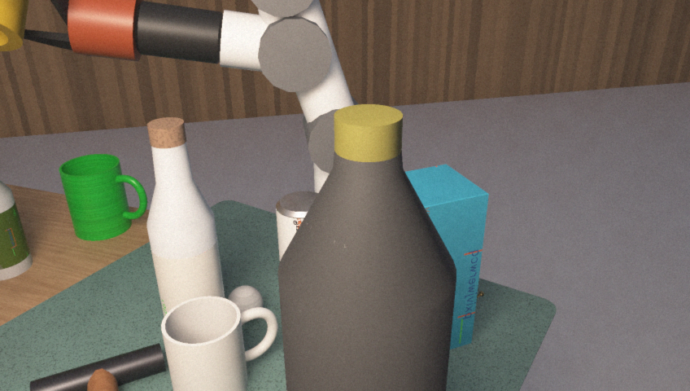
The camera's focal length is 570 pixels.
Question: Would the bottle at (180, 221) be farther from the viewpoint than the mug at (99, 196)? (Y/N)
Answer: N.

Question: Give me the difference in range between pixel (55, 195) and pixel (197, 50), the first being farther. Roughly is fine.
Answer: 34cm.

Question: Between pixel (181, 228) and pixel (632, 195), which is at greater depth?
Answer: Pixel (632, 195).

Question: What depth would a depth sensor at the camera report for pixel (243, 29)? Roughly is fine.
Answer: 54cm.

Question: How far away from the viewer does pixel (178, 305) sit? Roughly is fine.
Answer: 51cm.

